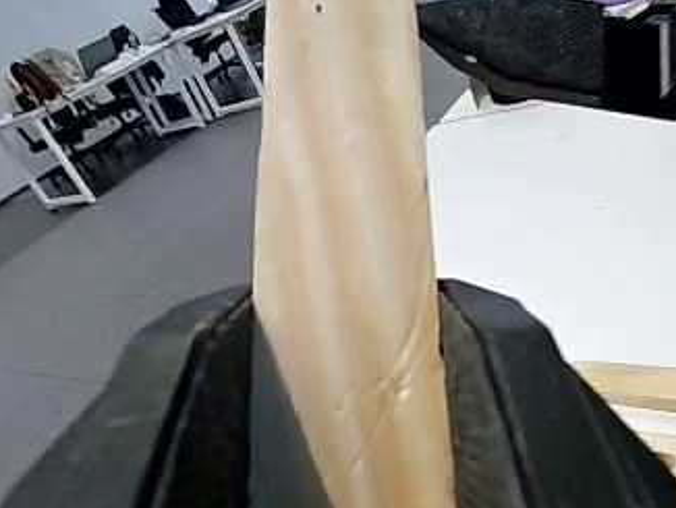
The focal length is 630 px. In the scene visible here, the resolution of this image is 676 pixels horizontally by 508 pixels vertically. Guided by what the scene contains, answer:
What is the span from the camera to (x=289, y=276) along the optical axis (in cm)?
9.6

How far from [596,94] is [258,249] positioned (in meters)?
0.118

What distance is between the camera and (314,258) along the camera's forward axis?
97 millimetres

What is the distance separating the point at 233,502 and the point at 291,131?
0.198 ft

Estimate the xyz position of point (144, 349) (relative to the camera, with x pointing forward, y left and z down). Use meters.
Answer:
(0.077, 0.023, 0.011)

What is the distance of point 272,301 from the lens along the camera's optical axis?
95 millimetres

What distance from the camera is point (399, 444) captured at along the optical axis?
8.1cm

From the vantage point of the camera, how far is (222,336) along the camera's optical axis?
0.080m

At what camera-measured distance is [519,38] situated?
0.172 m

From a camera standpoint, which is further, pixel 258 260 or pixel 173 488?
pixel 258 260

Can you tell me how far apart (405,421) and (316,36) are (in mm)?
71

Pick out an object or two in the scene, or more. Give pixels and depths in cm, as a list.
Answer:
- crossbar [341,179]: 10.2 cm

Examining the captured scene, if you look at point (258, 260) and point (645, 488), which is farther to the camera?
point (258, 260)

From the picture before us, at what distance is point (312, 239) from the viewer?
9.8cm

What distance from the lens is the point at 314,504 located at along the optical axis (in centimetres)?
8.0

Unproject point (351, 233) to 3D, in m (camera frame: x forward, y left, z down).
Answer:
(0.097, -0.002, -0.003)
